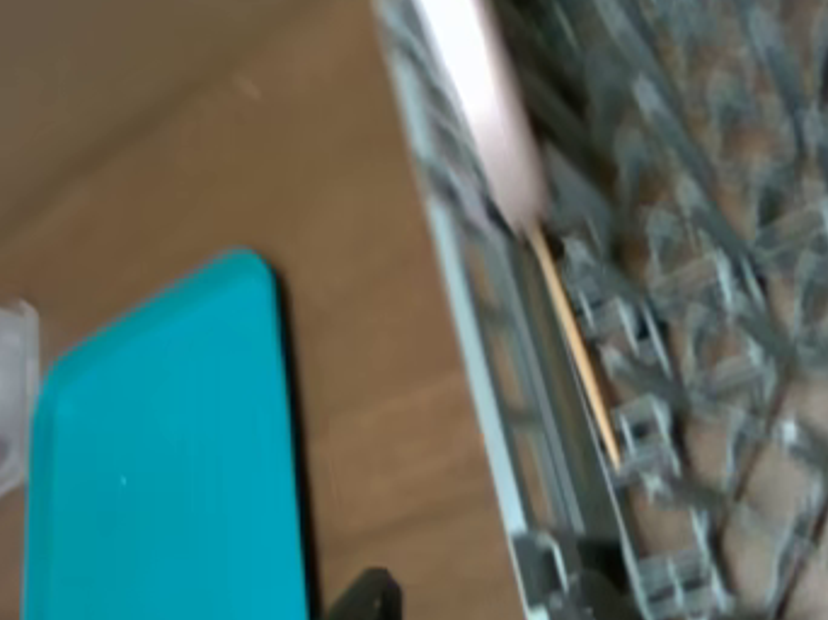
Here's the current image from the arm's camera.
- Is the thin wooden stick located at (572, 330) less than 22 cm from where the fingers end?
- no
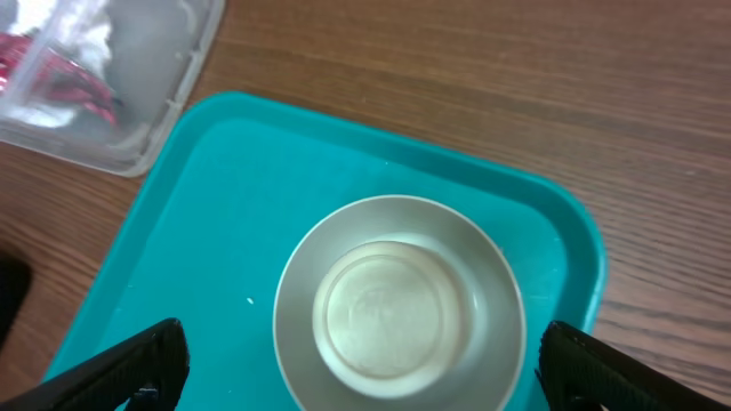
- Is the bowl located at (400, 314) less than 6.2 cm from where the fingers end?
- no
